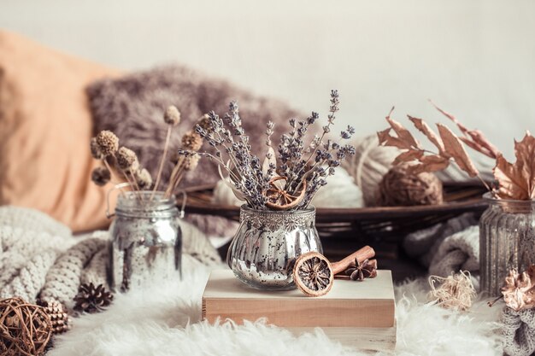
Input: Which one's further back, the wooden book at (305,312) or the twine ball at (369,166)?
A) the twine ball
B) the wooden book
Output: A
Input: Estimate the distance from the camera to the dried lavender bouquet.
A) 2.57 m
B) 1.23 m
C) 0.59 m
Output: B
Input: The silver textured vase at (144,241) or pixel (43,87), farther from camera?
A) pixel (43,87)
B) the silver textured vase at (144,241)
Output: A
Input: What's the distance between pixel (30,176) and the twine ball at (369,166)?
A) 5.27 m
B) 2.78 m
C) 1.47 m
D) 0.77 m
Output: D
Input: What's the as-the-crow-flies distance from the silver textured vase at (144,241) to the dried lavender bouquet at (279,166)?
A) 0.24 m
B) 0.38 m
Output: A
